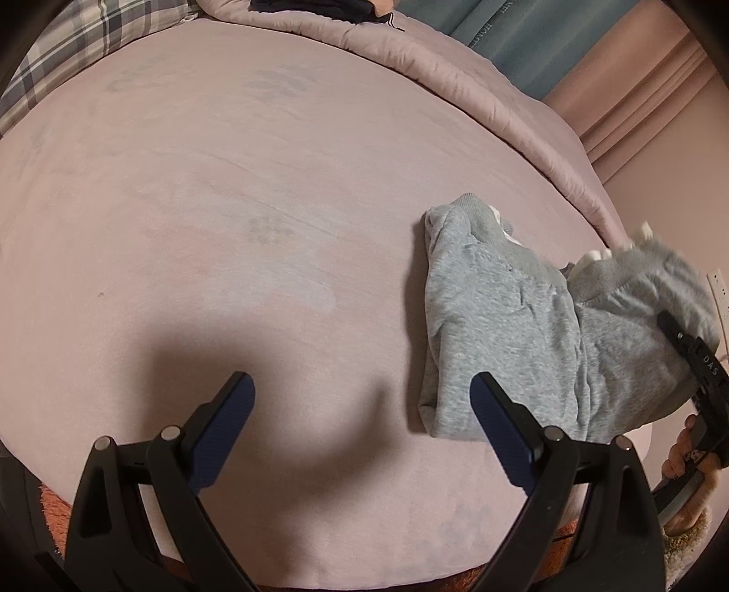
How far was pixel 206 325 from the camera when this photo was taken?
0.470ft

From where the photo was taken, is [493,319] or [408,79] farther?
[408,79]

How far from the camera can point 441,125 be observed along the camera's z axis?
0.400m

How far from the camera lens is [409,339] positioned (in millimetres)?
194

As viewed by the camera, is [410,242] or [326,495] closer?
[326,495]

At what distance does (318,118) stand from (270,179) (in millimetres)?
128

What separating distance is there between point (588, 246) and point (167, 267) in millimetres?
775

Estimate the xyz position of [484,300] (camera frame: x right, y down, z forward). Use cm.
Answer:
(8.7, 0.1, 19.2)

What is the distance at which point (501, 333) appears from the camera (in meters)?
0.184

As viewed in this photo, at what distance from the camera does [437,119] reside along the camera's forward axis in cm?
40.4

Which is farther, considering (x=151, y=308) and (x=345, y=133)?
(x=345, y=133)

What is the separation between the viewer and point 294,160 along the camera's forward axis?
0.739ft

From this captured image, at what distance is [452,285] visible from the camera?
7.36 inches

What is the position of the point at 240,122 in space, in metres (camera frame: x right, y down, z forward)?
(-0.125, -0.177, 0.221)

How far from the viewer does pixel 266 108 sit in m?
0.245

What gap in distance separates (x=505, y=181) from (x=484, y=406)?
44.8 cm

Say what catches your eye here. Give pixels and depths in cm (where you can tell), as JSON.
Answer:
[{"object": "rolled pink comforter", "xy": [479, 91], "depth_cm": 44.8}, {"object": "wide pink bedsheet", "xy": [228, 205], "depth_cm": 18.0}, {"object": "plaid pillow", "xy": [69, 50]}, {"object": "grey garment", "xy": [501, 319], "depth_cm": 19.0}]

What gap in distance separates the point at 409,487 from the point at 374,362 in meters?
0.088
